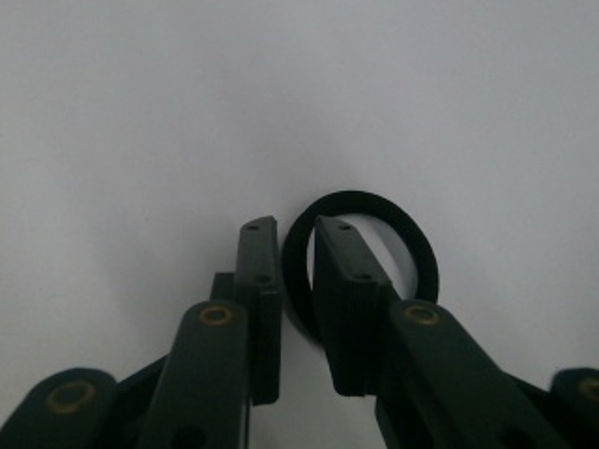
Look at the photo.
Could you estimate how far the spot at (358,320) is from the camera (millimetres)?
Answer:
72
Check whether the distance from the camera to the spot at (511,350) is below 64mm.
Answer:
no
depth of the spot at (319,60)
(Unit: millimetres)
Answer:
135
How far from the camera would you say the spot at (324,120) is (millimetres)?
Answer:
131
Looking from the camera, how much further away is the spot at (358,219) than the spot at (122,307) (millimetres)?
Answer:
25
